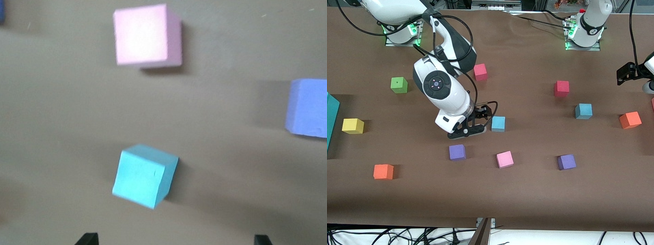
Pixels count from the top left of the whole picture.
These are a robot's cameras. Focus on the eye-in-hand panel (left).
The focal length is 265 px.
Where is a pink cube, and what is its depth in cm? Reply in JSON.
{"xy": [147, 36], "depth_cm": 30.2}
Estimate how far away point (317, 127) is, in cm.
28.0
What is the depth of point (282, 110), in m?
0.34
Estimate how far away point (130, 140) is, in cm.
39.6
